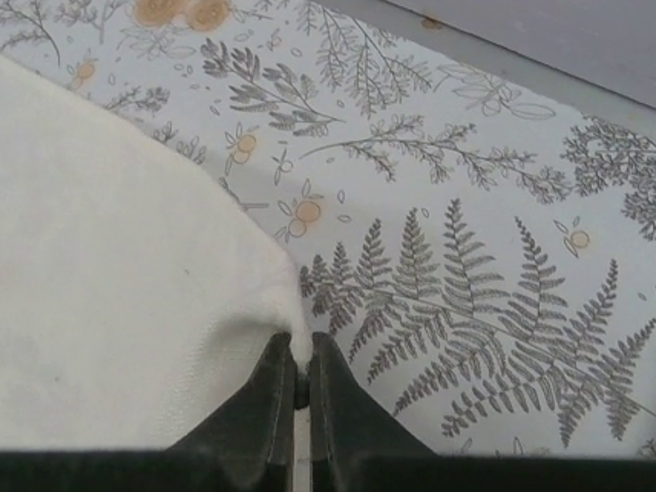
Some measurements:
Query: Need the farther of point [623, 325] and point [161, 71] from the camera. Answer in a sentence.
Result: My answer is point [161, 71].
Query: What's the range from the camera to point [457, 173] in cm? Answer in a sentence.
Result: The camera is 28.6 cm from point [457, 173].
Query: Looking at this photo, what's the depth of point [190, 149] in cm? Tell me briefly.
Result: Close to 33.6 cm.
